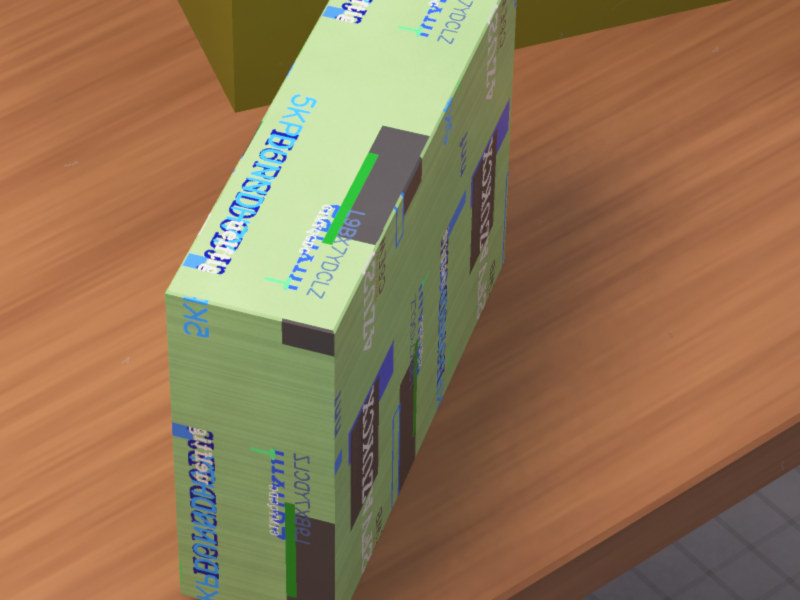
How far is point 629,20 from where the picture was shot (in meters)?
1.38

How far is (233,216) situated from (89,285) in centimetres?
20.3

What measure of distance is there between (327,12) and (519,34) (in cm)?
22.8

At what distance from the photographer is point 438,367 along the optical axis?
1198 mm

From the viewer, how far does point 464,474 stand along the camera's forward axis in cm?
119.1

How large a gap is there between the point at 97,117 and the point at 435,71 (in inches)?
9.78

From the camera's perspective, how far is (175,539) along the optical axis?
1.17 m

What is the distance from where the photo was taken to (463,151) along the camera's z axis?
115.5 centimetres

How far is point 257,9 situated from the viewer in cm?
130.5

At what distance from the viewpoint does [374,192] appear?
1.08m

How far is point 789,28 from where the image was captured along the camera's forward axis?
138.2 centimetres

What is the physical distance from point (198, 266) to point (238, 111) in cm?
29.2

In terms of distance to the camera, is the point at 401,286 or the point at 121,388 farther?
the point at 121,388

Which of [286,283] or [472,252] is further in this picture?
[472,252]

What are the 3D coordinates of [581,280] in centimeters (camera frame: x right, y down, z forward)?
(7.1, -0.8, 126.7)

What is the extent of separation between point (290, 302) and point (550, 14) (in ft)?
1.17

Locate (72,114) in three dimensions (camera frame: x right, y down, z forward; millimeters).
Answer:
(-135, -76, 1335)

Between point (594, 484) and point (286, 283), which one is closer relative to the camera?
point (286, 283)

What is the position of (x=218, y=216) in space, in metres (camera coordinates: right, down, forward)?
(-0.060, -0.028, 1.071)

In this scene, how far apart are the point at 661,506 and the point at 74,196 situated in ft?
0.92

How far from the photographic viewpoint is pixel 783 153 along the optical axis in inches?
52.10
